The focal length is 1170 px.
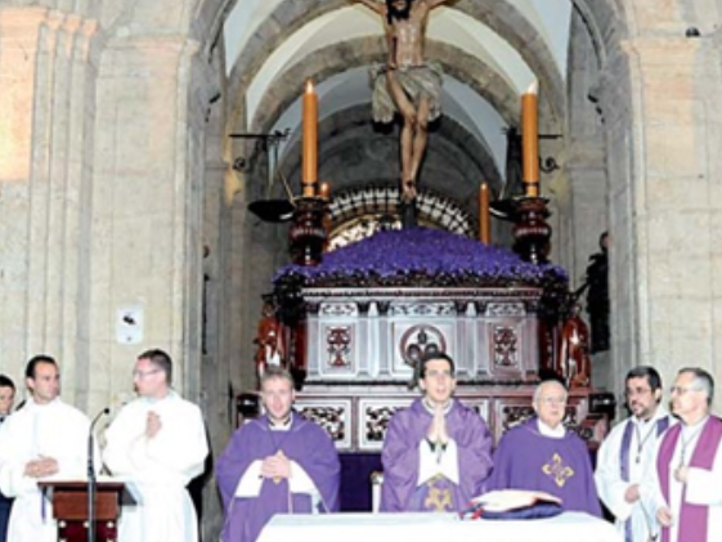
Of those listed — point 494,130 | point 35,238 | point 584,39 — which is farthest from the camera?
point 494,130

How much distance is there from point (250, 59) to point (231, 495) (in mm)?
9250

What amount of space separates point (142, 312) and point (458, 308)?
2552 millimetres

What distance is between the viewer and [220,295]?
1502cm

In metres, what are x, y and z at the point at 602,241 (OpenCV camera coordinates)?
(2.54, -0.31, 12.14)

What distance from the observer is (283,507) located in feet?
20.6

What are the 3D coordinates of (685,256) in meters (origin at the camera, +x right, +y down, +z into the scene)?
(2.60, -0.11, 9.25)

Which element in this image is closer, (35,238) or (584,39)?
(35,238)

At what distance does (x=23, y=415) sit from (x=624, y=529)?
139 inches

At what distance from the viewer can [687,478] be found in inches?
218

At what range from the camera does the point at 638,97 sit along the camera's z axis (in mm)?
9447

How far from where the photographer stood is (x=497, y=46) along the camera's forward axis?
16550mm

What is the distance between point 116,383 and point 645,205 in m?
4.41

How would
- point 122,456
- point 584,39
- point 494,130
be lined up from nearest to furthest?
point 122,456 → point 584,39 → point 494,130

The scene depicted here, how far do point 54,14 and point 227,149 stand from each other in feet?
20.6

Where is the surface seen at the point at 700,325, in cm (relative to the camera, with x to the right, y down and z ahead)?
(269, 43, 914)

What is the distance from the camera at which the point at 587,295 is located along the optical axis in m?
13.9

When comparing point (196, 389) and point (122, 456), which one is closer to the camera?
point (122, 456)

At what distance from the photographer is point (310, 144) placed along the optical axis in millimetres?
9974

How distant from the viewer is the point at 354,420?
30.8 feet

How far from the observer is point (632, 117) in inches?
375

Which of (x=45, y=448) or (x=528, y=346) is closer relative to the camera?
(x=45, y=448)

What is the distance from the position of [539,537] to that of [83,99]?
5583 millimetres
